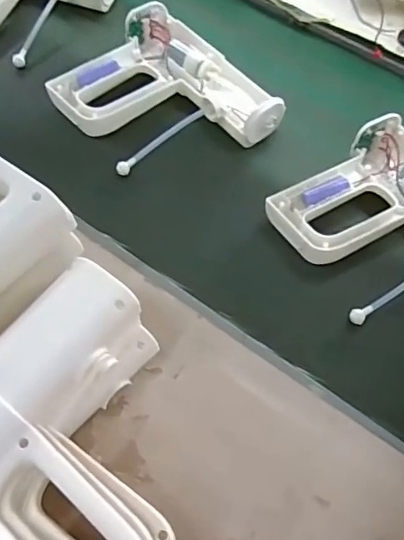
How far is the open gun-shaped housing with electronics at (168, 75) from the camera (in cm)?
57.4
